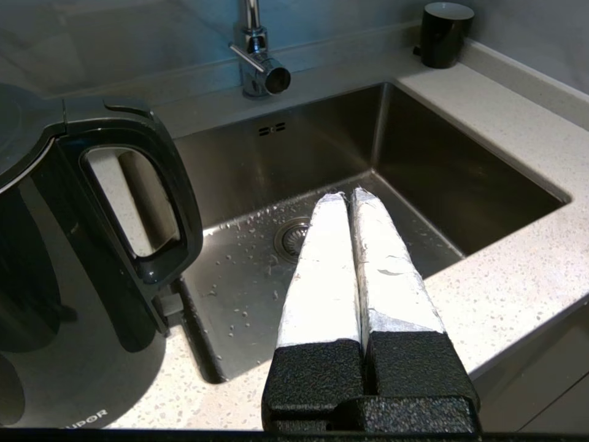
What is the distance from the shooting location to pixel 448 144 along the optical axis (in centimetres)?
67.2

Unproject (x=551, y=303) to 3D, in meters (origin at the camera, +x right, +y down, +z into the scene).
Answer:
(0.262, 0.084, 0.391)

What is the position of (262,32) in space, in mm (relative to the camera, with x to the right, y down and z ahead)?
(-48, -294, 627)

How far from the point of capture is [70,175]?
0.23 meters

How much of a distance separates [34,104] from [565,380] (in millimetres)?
783

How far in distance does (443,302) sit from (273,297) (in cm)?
33.0

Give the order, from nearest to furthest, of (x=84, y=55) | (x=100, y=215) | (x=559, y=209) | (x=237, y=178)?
(x=100, y=215) → (x=559, y=209) → (x=84, y=55) → (x=237, y=178)

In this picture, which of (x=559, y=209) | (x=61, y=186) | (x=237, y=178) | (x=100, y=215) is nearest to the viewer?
(x=61, y=186)

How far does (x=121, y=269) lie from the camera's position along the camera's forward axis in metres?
0.28

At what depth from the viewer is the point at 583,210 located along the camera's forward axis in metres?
0.49

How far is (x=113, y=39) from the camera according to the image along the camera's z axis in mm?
594

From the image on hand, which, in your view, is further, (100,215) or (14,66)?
(14,66)

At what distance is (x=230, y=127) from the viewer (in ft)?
2.14

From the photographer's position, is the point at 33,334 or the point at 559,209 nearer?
the point at 33,334

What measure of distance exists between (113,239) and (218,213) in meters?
0.47

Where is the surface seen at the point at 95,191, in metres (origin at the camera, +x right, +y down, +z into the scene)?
(-0.126, -0.018, 0.258)

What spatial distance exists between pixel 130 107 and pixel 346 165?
0.64 meters

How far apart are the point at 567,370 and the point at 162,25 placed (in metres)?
0.83

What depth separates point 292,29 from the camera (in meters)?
0.71

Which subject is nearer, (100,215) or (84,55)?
(100,215)

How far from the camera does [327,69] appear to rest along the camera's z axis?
0.76m

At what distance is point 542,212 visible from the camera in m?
0.55

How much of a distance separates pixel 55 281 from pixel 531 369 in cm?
75.4
